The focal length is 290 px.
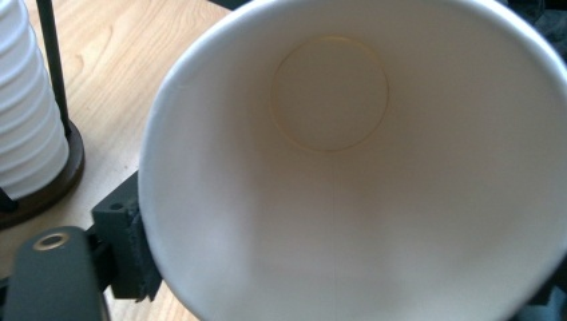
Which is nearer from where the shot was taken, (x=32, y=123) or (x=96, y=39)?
(x=32, y=123)

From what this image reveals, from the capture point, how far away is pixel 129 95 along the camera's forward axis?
27.4 centimetres

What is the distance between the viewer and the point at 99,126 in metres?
0.243

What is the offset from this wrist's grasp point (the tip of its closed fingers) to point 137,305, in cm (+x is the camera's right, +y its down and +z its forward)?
(-10.0, 8.3, 6.4)

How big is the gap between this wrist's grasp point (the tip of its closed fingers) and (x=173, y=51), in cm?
29.5

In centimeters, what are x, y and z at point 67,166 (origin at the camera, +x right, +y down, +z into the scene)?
(-15.0, 0.5, 20.1)

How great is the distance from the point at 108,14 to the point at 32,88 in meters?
0.245

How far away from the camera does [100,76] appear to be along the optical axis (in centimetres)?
27.5

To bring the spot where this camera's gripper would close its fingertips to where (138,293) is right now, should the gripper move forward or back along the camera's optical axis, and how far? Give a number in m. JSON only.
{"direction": "back", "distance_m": 0.049}

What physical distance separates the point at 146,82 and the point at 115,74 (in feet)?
0.094

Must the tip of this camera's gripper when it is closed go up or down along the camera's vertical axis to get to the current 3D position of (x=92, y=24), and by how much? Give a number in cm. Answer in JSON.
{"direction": "up", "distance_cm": 15.6}

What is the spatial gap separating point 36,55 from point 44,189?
8.6cm

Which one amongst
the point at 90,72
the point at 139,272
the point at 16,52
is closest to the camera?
the point at 139,272

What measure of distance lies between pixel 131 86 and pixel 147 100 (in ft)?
0.080

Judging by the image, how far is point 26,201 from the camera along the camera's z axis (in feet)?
0.587

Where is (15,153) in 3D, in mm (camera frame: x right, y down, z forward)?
(-145, -4, 156)

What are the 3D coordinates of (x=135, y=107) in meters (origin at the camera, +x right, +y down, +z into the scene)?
(-0.136, -0.049, 0.268)

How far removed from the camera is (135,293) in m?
0.063

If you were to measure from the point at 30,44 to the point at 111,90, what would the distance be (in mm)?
134

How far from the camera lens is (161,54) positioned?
1.076ft

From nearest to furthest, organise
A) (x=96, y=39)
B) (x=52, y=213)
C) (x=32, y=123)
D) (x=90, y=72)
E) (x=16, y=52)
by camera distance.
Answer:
(x=16, y=52) → (x=32, y=123) → (x=52, y=213) → (x=90, y=72) → (x=96, y=39)

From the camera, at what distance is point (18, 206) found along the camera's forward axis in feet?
0.576

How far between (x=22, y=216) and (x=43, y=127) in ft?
0.190

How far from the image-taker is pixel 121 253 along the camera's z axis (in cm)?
6.1

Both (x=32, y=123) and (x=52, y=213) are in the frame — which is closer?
(x=32, y=123)

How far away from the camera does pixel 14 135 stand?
0.150 meters

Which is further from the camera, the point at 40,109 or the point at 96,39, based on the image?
the point at 96,39
